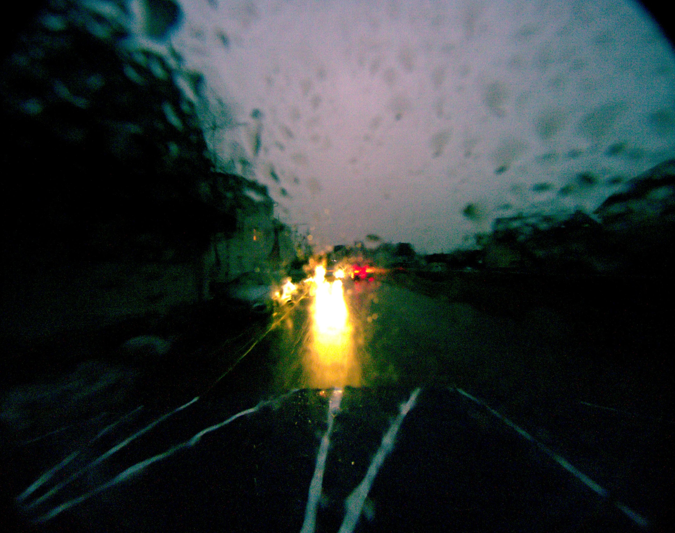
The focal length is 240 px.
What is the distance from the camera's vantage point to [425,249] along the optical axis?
46.5 m

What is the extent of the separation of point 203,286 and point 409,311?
8616 millimetres

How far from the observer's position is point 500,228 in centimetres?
4499

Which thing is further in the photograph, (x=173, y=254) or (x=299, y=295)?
(x=299, y=295)

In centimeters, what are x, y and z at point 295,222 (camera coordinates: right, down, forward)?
(-665, -713, 3641)

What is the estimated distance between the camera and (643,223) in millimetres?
20705

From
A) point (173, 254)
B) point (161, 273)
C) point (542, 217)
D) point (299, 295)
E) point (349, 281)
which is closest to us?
point (161, 273)

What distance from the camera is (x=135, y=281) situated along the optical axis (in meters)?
6.73

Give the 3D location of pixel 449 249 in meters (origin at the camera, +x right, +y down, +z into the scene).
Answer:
(15.62, -2.78, 33.44)

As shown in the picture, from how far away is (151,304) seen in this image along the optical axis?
288 inches

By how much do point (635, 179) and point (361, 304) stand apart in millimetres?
28797

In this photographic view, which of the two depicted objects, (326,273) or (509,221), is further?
(509,221)

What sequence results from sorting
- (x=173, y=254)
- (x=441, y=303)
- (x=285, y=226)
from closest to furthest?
(x=173, y=254)
(x=441, y=303)
(x=285, y=226)

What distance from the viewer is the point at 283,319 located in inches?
309

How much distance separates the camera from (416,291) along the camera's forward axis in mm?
13812

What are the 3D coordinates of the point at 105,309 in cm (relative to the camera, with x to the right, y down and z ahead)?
(-575, 99, 584)

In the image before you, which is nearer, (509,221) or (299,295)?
(299,295)

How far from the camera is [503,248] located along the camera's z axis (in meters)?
43.4

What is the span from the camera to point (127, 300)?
6.48 meters

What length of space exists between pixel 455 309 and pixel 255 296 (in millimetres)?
7009

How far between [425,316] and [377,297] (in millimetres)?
5134

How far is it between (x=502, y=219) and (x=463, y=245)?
2290cm

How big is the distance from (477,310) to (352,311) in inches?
168
